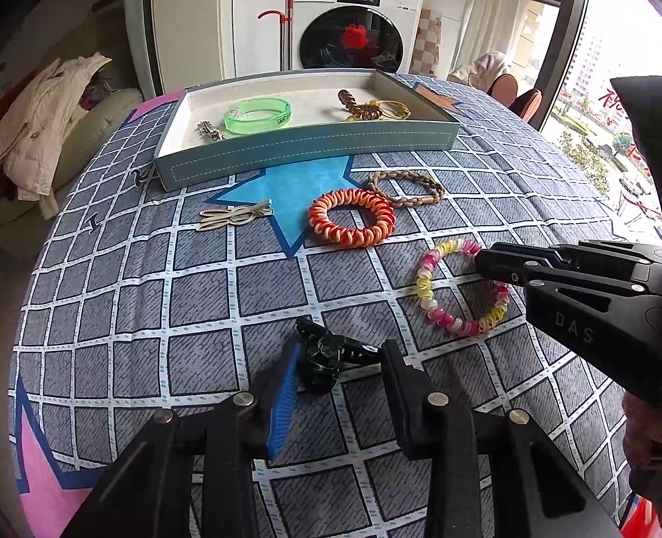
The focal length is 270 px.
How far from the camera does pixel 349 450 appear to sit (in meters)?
0.103

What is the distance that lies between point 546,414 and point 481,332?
0.234ft

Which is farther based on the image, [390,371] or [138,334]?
[138,334]

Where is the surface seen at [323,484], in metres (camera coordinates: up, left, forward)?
(-0.094, 0.005, 0.093)

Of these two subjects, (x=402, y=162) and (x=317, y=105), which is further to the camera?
(x=317, y=105)

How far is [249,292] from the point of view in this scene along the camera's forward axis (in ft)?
0.484

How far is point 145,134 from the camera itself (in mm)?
281

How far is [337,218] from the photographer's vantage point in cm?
18.6

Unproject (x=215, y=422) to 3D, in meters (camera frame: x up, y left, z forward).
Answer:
(-0.042, 0.033, 0.063)

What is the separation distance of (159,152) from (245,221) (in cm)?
11.0

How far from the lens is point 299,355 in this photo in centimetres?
10.9

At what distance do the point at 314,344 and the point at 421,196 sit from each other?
15.1cm

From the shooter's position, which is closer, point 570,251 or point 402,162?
point 570,251

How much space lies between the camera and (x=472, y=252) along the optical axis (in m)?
0.173

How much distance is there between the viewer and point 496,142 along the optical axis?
303 millimetres

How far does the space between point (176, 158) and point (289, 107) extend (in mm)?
145

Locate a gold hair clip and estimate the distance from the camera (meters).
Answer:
(233, 215), 0.180 meters

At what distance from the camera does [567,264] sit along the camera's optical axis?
0.372 feet
